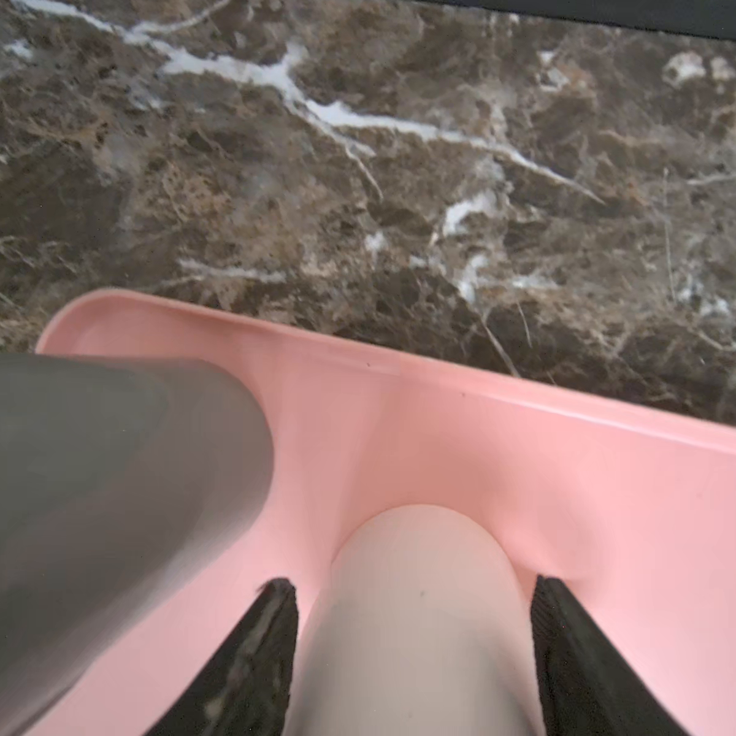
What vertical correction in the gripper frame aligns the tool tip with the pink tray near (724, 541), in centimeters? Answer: down: 4.3 centimeters
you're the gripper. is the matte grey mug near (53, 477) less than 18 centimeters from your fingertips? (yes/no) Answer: yes
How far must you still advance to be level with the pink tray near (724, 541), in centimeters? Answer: 5.4 centimeters
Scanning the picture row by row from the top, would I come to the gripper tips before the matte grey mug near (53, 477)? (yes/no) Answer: no
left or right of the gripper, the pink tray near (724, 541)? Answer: right
